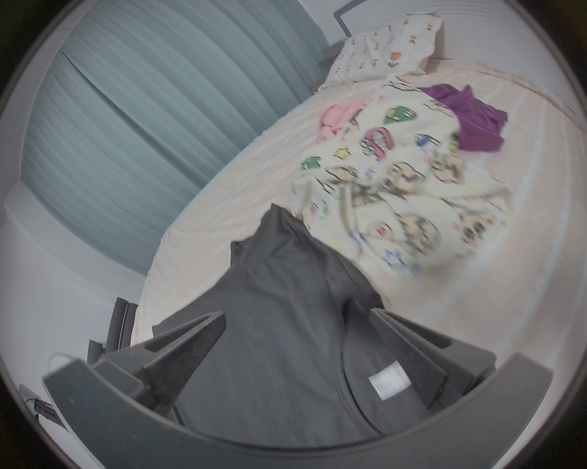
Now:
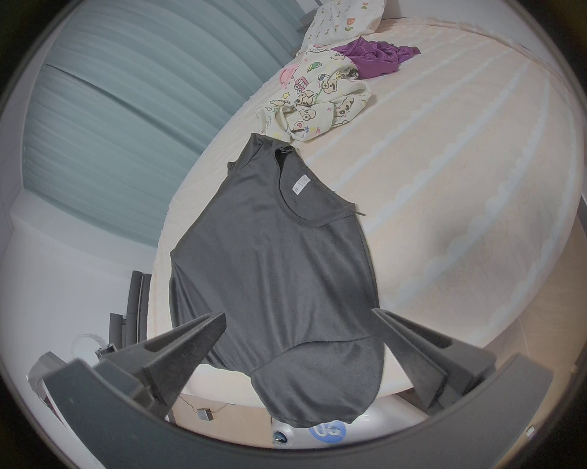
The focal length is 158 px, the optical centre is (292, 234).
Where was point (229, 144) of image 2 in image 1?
[233, 194]
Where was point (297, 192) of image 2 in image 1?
[383, 396]
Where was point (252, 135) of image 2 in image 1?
[275, 208]
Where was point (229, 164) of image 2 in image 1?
[234, 244]
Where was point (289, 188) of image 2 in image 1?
[367, 380]
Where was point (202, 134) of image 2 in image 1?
[205, 165]
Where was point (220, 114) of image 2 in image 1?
[228, 147]
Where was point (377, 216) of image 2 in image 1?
out of view
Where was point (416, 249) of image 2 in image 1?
out of view
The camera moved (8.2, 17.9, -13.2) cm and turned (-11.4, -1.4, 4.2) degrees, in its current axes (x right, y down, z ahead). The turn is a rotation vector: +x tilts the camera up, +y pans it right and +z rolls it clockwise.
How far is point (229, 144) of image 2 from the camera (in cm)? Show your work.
In image 1: (233, 194)
Lens distortion: too large to triangulate
Depth ≈ 62.0 cm
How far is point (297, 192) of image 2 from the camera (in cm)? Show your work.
In image 1: (383, 396)
Lens distortion: too large to triangulate
Depth ≈ 24.1 cm
